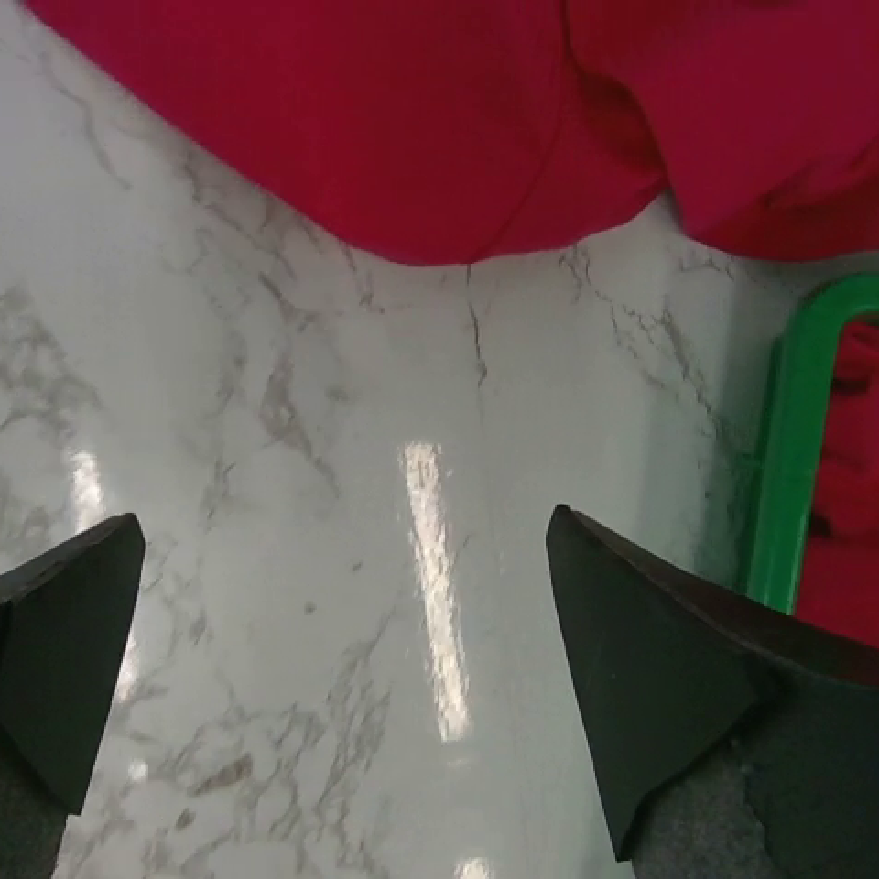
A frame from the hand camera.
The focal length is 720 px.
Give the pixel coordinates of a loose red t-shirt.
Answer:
(x=394, y=110)
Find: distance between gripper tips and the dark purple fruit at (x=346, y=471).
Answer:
I don't see a dark purple fruit.
